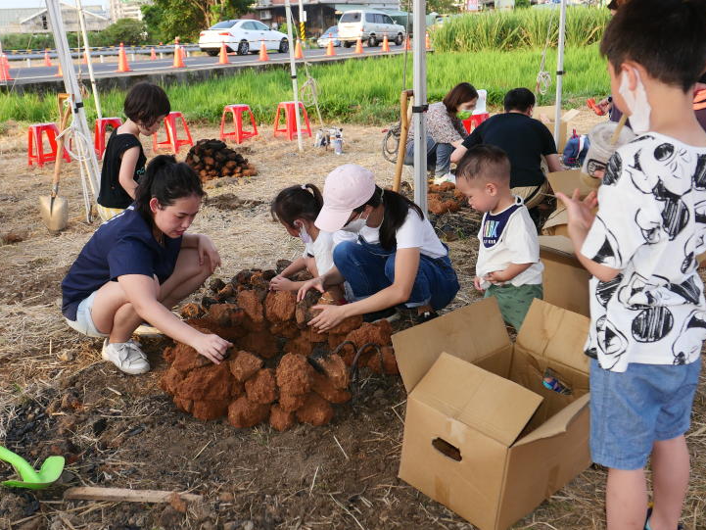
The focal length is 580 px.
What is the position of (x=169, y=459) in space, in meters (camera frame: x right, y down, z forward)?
(-0.68, 0.72, 2.13)

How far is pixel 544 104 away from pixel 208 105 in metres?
6.13

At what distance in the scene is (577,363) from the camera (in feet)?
6.58

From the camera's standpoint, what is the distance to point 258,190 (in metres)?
6.10

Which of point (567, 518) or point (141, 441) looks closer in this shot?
point (567, 518)

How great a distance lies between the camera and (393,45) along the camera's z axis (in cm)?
2440

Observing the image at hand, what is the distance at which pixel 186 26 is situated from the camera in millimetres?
28539

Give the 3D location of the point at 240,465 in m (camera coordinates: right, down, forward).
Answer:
(-0.41, 0.73, 2.10)

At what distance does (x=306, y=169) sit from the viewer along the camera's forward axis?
6.90 m

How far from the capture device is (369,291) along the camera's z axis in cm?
293

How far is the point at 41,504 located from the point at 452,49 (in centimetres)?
1903

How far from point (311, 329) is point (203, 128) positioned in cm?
816

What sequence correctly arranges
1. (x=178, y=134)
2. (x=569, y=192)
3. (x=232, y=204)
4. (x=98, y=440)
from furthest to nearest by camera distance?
(x=178, y=134), (x=232, y=204), (x=569, y=192), (x=98, y=440)

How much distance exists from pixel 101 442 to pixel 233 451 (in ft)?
1.74

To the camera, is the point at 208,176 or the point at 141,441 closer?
the point at 141,441

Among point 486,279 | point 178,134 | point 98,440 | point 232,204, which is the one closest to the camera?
point 98,440

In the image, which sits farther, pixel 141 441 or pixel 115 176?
pixel 115 176

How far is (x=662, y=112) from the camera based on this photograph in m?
1.34

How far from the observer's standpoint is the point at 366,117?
9.93 metres

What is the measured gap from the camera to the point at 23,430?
231cm

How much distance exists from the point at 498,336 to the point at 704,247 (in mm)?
868

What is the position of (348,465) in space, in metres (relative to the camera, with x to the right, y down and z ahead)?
(-0.02, 0.72, 2.09)

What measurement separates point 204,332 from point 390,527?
115 centimetres
